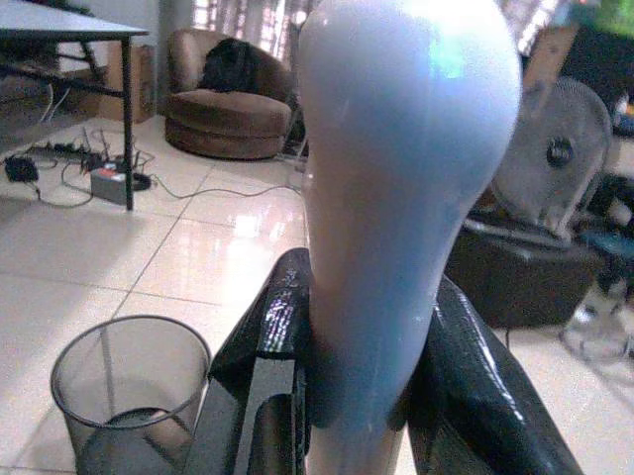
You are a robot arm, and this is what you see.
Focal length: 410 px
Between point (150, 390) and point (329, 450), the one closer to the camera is point (329, 450).
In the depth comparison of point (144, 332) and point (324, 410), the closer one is point (324, 410).
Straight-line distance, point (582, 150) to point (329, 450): 1.41 m.
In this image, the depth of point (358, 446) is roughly 0.07 m.
